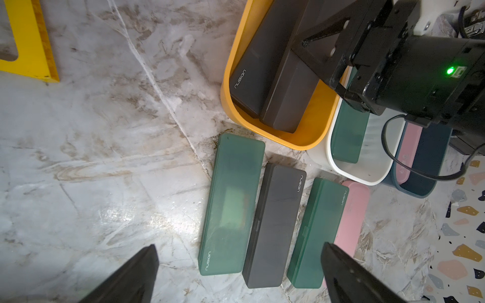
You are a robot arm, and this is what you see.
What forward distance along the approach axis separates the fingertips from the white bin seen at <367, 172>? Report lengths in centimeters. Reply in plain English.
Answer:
21 cm forward.
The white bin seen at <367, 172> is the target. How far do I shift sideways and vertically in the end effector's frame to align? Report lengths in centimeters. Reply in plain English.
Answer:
Shift 24 cm right and 8 cm down.
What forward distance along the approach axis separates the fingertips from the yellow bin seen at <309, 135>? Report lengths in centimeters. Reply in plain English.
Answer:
18 cm forward.
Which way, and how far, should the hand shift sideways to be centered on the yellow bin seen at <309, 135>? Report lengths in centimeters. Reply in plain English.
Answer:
Close to 10 cm right.
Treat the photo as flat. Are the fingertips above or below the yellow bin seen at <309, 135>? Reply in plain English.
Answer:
The fingertips appear below the yellow bin seen at <309, 135> in the photo.
